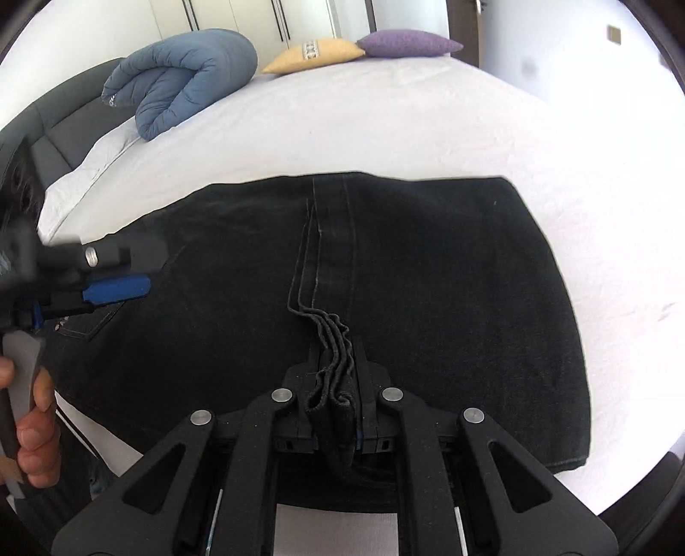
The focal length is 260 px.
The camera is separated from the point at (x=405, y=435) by 6.2 cm.
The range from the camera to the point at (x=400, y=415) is 7.1 cm.
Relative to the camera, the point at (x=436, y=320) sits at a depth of 12.0 cm.
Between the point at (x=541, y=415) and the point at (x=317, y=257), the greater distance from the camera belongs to the point at (x=317, y=257).
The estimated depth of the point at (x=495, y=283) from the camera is 12.5 cm.
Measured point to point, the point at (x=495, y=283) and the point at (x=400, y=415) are 9.4 cm apart.
